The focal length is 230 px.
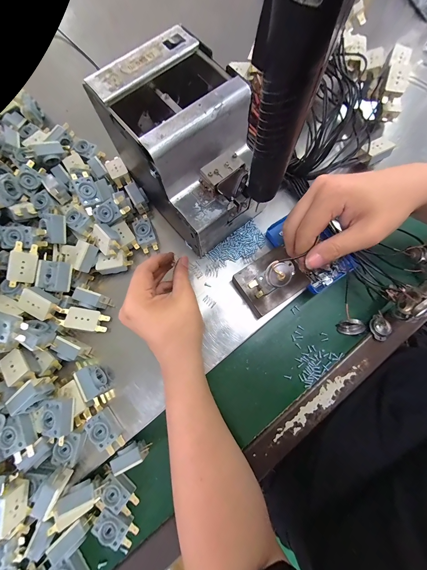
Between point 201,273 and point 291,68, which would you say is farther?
point 201,273

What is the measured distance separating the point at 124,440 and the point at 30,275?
0.771ft

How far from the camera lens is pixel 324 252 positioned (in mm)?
215

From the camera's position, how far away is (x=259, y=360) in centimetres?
31.5

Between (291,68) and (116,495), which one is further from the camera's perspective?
(116,495)

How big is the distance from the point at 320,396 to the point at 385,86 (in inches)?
17.86

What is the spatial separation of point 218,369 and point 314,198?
238 millimetres

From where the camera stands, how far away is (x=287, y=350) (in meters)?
0.318

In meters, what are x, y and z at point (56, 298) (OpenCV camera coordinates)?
(-0.197, 0.017, 0.285)

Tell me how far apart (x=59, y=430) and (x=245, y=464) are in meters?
0.212

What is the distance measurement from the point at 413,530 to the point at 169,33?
519 millimetres

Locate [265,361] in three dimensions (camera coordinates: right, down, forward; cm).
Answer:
(7.1, 10.6, 31.5)

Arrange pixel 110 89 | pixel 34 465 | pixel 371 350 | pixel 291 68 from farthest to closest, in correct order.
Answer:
pixel 371 350 → pixel 34 465 → pixel 110 89 → pixel 291 68

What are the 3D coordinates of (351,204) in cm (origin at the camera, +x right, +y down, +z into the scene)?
(11.9, -7.0, 19.7)

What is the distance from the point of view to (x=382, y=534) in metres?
0.201

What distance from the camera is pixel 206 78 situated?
10.27 inches

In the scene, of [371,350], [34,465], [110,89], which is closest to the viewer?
[110,89]

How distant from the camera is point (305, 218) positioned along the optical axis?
21.6cm

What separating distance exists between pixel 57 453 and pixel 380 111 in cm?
63.5

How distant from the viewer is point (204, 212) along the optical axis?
0.260 meters

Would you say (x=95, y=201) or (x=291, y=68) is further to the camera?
(x=95, y=201)

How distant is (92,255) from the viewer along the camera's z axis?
306mm

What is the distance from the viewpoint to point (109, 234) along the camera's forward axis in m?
0.295
